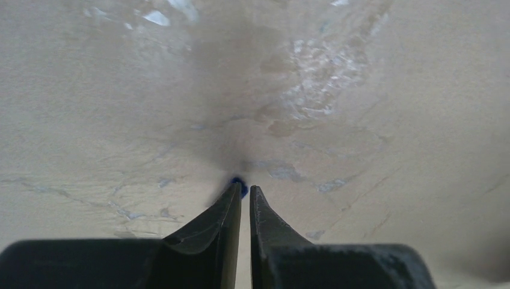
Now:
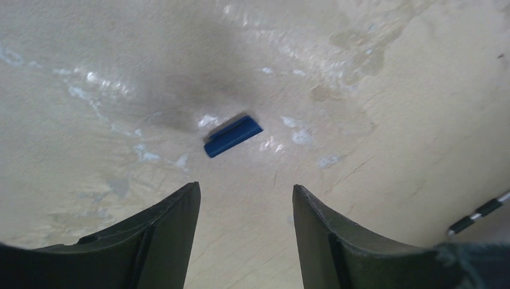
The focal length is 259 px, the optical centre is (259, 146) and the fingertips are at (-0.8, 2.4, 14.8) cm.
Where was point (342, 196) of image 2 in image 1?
[368, 209]
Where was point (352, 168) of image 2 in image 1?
[372, 185]
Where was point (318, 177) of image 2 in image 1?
[325, 200]
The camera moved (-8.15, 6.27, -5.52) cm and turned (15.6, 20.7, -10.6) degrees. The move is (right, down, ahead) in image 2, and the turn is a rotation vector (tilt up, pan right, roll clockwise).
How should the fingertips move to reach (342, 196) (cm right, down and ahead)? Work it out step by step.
In image 1: (368, 209)
Lens distortion: small
Without the rotation = (368, 209) rotated by (-15.6, -20.7, 10.6) degrees = (255, 295)
Parallax in y = 295 - 196 = 99 px
Pixels from centre = 295 - 146 = 149 px
Depth = (focal length * move down - pixels from centre * move ahead) / parallax = (259 * 6.27 - 149 * (-5.52)) / 99 = (1623.93 - (-822.48)) / 99 = 2446.41 / 99 = 24.7 cm
Right of the camera = (x - centre x) * depth / focal length = (342 - 259) * 24.7 / 259 = 7.9 cm
Down from the camera = (y - centre y) * depth / focal length = (196 - 146) * 24.7 / 259 = 4.8 cm
Offset = (right, down, depth) - fingertips = (7.9, 4.8, 24.7) - (-0.8, 2.4, 14.8) = (8.7, 2.4, 9.9) cm
Would closing now pinch that exact spot? no
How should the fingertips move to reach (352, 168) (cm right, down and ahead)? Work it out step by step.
In image 1: (372, 185)
Lens distortion: small
Without the rotation = (372, 185) rotated by (-15.6, -20.7, 10.6) degrees = (262, 268)
Parallax in y = 268 - 168 = 100 px
Pixels from centre = 268 - 146 = 122 px
Depth = (focal length * move down - pixels from centre * move ahead) / parallax = (259 * 6.27 - 122 * (-5.52)) / 100 = (1623.93 - (-673.44)) / 100 = 2297.37 / 100 = 23.0 cm
Right of the camera = (x - centre x) * depth / focal length = (352 - 259) * 23.0 / 259 = 8.3 cm
Down from the camera = (y - centre y) * depth / focal length = (168 - 146) * 23.0 / 259 = 2.0 cm
Offset = (right, down, depth) - fingertips = (8.3, 2.0, 23.0) - (-0.8, 2.4, 14.8) = (9.1, -0.4, 8.2) cm
Would closing now pinch that exact spot? no
